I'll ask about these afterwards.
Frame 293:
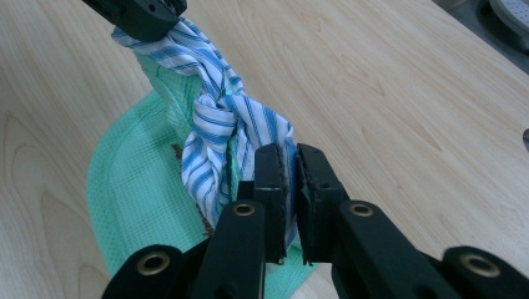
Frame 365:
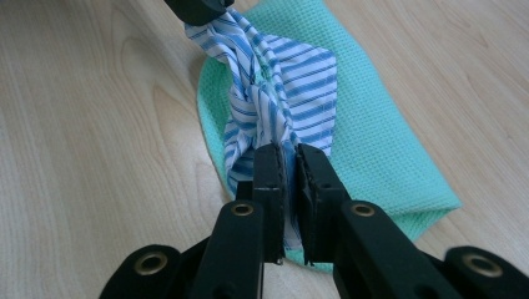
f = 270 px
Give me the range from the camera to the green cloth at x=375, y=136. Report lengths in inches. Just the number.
6.3
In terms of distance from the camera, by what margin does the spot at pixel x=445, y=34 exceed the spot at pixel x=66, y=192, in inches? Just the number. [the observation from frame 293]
5.8
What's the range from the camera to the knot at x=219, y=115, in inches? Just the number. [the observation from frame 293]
3.9
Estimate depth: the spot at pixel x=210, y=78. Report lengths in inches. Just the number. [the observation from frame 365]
6.7
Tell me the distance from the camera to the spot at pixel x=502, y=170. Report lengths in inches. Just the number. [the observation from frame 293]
9.5
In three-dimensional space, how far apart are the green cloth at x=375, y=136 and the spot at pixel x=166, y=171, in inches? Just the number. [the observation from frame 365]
4.7
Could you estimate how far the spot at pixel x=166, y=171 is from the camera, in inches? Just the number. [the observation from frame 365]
5.7
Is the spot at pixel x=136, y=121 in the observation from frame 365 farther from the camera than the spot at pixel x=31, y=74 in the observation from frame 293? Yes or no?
no
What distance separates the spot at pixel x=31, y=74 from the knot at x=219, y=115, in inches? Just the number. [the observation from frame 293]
8.3
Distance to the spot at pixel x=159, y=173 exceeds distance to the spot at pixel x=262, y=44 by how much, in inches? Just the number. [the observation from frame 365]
0.9
